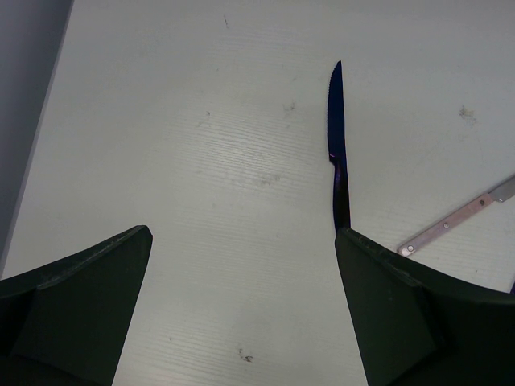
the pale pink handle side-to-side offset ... Right by 9.7 in.
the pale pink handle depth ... 13.0 in.
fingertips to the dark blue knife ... 9.9 in.
